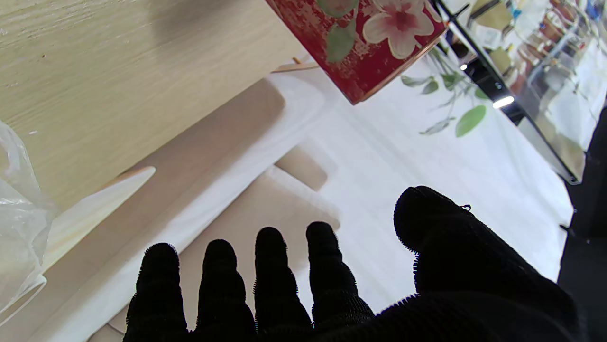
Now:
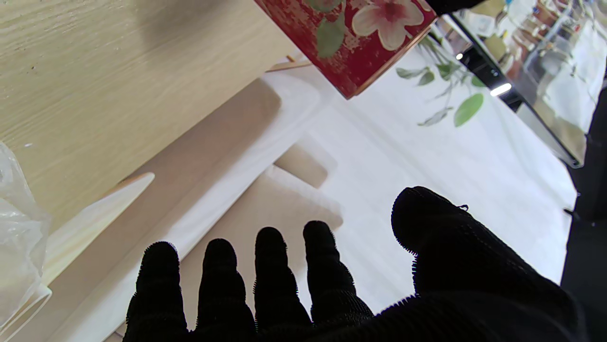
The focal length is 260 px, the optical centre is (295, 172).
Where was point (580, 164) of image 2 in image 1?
[578, 181]
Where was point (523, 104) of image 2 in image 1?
[525, 118]
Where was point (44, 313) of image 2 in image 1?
[37, 301]
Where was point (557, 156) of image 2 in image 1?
[556, 172]
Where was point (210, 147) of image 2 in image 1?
[212, 144]
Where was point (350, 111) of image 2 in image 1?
[353, 116]
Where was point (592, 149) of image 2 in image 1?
[591, 167]
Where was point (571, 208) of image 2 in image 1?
[567, 224]
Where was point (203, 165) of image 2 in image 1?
[204, 162]
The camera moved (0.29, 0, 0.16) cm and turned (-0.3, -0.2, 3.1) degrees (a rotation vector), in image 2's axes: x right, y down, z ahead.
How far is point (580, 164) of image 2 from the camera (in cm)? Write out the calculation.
Same point in image 1: (578, 181)
Lens distortion: too large to triangulate
Depth ≈ 109.5 cm
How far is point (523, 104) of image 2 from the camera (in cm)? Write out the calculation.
Same point in image 1: (525, 118)
Lens distortion: small
Without the rotation = (525, 118) rotated by (0.3, 0.2, -3.1) degrees = (524, 104)
Shift in x = 524 - 523 = 1 px, too small to triangulate
Depth ≈ 113.5 cm
